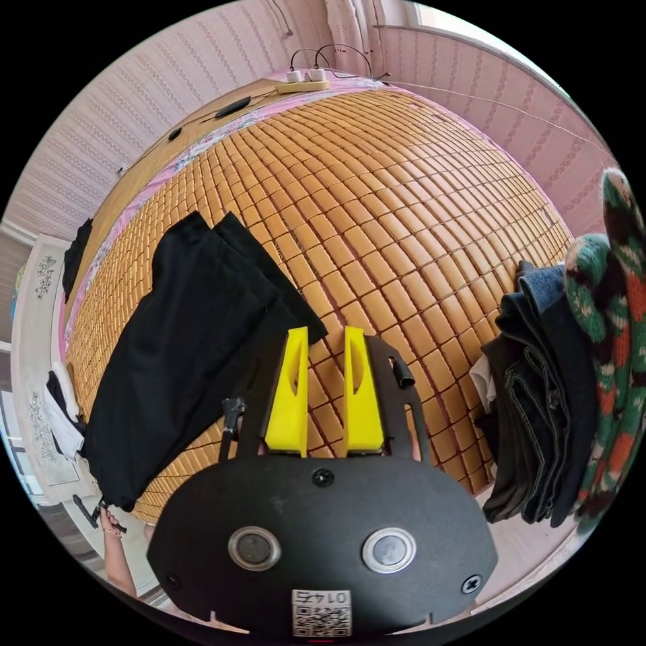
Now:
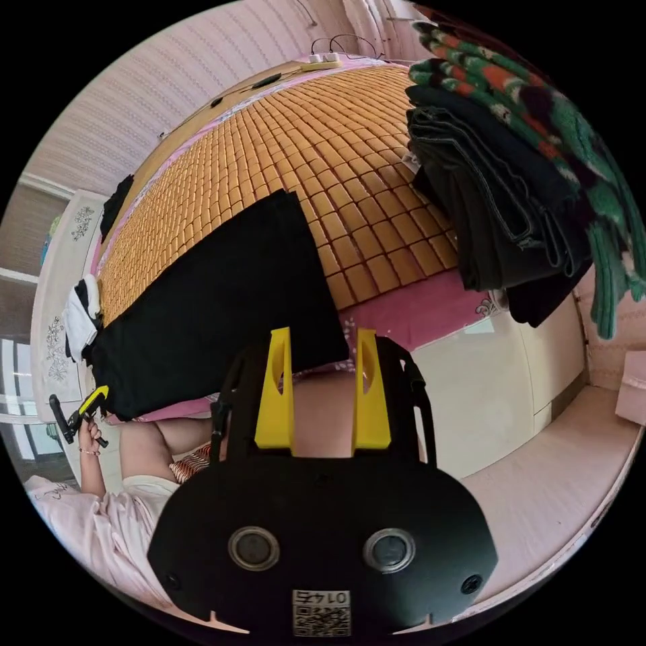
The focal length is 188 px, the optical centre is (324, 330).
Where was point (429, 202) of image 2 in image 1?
[482, 434]
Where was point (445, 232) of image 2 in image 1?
[485, 463]
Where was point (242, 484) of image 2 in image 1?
on the gripper
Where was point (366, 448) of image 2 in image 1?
on the gripper
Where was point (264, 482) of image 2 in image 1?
on the gripper
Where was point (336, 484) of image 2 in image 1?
on the gripper
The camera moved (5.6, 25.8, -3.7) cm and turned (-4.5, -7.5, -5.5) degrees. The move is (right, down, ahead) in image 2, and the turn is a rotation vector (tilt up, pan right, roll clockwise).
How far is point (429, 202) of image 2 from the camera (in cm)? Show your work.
In image 1: (482, 434)
Lens distortion: too large to triangulate
Estimated depth ≈ 16.2 cm
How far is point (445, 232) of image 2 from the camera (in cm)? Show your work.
In image 1: (485, 463)
Lens distortion: too large to triangulate
Estimated depth ≈ 15.7 cm
